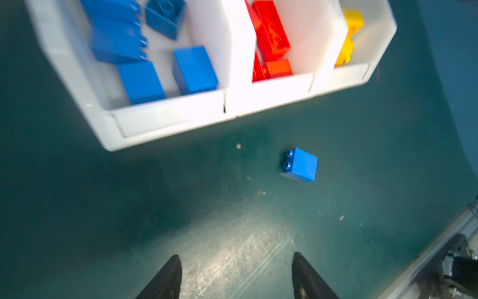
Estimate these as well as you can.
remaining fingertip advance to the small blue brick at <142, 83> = 103mm.
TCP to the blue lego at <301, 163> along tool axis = 124mm.
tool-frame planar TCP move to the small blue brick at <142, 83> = 83mm to the left; 76mm up.
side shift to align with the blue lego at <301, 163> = 85mm to the right.
